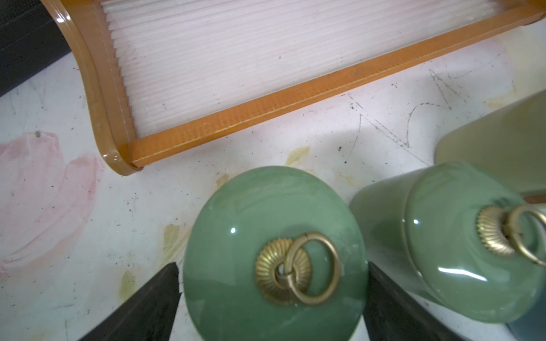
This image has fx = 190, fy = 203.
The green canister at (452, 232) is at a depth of 9 cm.
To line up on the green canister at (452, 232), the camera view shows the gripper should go up.
